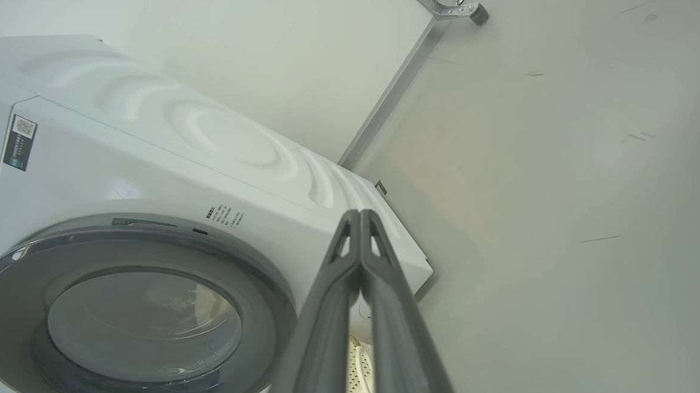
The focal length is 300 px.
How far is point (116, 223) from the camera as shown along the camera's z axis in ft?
1.345

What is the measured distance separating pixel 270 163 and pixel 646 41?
723mm

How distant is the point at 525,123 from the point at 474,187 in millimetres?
169

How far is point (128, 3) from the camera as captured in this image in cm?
82.6

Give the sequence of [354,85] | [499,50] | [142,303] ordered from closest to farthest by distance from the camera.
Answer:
[142,303]
[499,50]
[354,85]

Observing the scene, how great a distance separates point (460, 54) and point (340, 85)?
0.402 m

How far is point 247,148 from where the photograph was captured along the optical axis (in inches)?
25.49

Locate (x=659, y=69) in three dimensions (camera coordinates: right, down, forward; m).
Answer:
(0.494, -0.204, 0.456)

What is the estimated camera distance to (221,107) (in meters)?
0.813

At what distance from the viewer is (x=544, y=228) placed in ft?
1.658

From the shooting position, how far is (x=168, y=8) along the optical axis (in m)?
0.855

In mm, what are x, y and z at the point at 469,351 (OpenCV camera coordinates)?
(219, 285, 517)

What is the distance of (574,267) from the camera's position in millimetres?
439

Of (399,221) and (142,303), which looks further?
(399,221)

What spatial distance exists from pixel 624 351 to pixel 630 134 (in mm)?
328

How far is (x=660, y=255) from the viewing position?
1.185 feet

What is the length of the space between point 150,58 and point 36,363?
2.725 feet

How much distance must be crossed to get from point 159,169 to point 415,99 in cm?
91.1

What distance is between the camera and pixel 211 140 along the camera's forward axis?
558mm

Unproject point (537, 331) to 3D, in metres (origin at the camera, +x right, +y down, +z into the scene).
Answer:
(0.294, 0.212, 0.442)

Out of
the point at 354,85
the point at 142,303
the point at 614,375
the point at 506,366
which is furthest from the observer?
the point at 354,85

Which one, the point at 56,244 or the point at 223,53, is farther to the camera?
the point at 223,53

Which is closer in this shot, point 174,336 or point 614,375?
point 614,375
